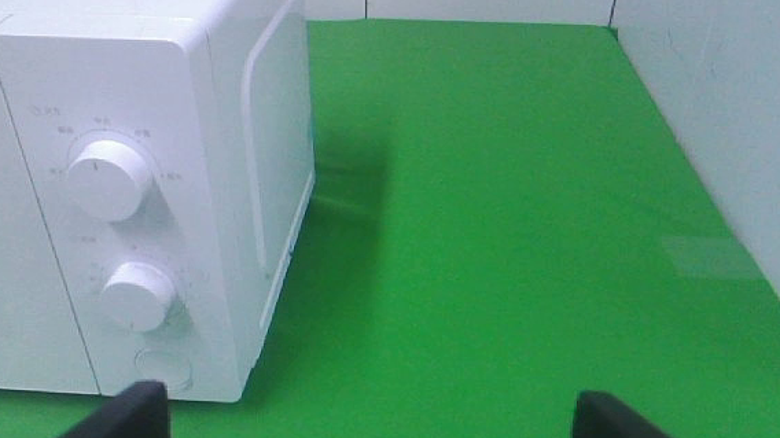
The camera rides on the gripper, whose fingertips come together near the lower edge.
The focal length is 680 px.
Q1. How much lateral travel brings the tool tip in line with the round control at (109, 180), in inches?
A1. Left by 4.8 inches.

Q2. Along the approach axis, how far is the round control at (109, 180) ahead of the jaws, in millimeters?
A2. 215 millimeters.

